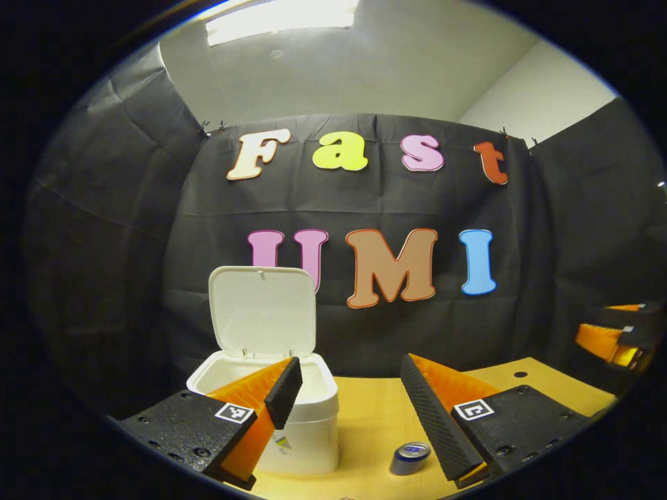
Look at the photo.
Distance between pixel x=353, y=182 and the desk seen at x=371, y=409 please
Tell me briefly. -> It comes to 866 mm.
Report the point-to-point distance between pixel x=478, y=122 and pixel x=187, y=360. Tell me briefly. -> About 2610 mm.
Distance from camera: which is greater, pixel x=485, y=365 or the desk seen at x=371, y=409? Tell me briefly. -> Pixel x=485, y=365 is further away.
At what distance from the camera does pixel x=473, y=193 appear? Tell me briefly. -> Maybe 714 mm.
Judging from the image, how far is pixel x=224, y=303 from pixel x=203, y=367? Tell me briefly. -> 139 mm or so.
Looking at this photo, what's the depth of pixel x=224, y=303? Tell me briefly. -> Depth: 340 mm.
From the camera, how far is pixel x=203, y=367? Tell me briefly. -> I'd estimate 271 mm.
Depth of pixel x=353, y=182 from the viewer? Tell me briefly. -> The depth is 795 mm.
